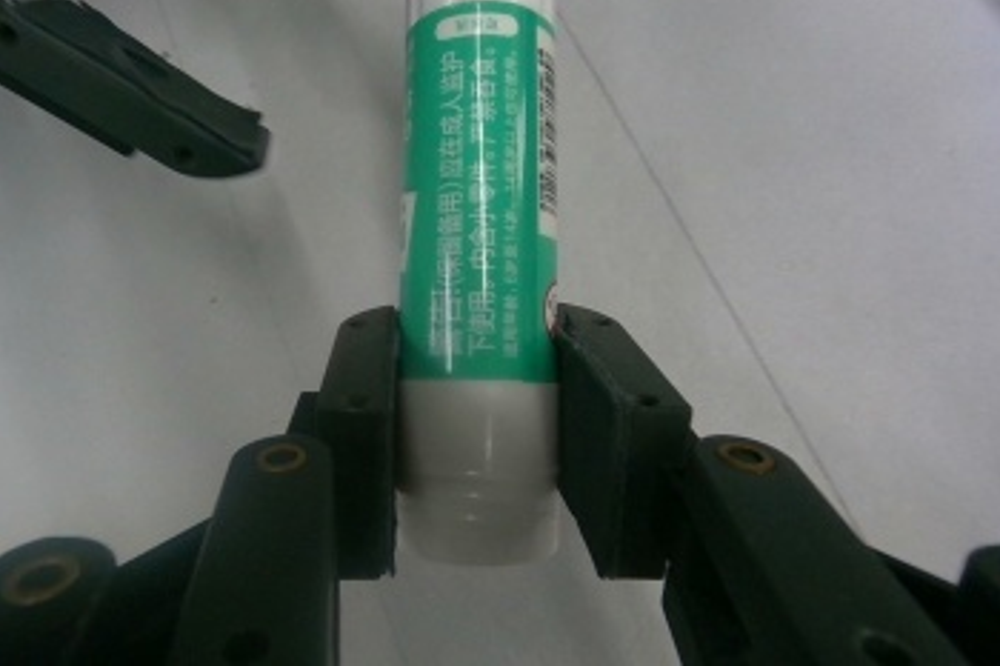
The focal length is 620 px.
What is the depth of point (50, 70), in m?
0.085
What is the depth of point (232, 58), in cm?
15.8
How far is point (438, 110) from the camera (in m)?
0.078
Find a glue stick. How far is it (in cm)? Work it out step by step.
Pixel: (475, 301)
Edge pixels: (404, 272), (552, 272)
Size in pixels = 552 − 404 = 148 px
Physical size ≈ 1.9 cm
Depth = focal length × physical size ÷ size in pixels = 620 × 1.9 ÷ 148 = 8.0 cm
